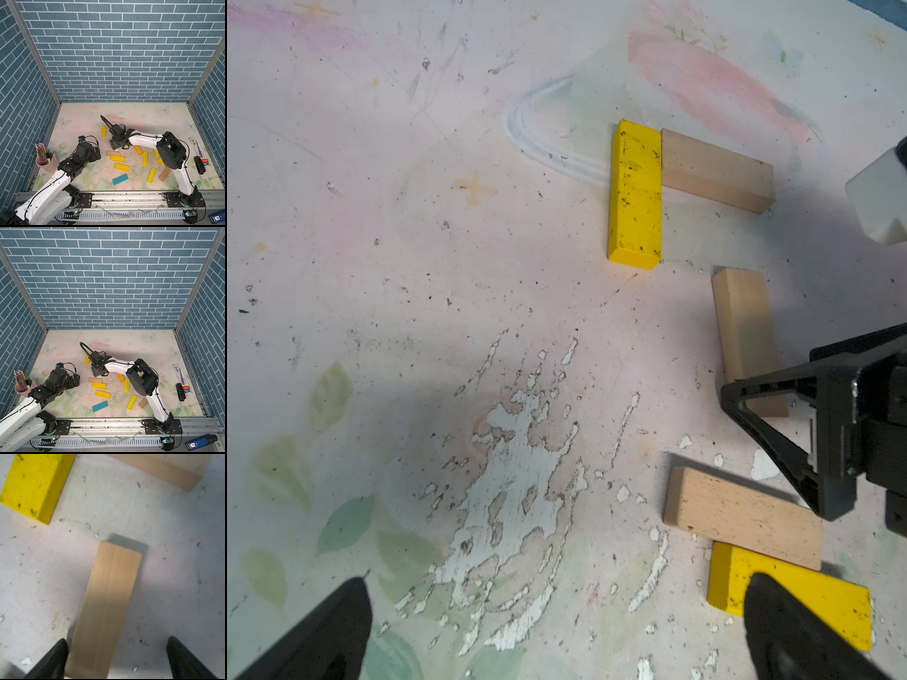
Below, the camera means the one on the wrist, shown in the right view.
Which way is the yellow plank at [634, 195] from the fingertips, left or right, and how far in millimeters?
right: 48 millimetres
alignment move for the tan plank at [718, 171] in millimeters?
right: 110 millimetres and up: 80 millimetres
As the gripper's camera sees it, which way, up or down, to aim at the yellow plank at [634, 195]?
up
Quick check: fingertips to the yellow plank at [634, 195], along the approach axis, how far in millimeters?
~191 millimetres
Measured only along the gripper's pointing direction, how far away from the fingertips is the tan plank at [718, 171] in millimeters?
~224 millimetres
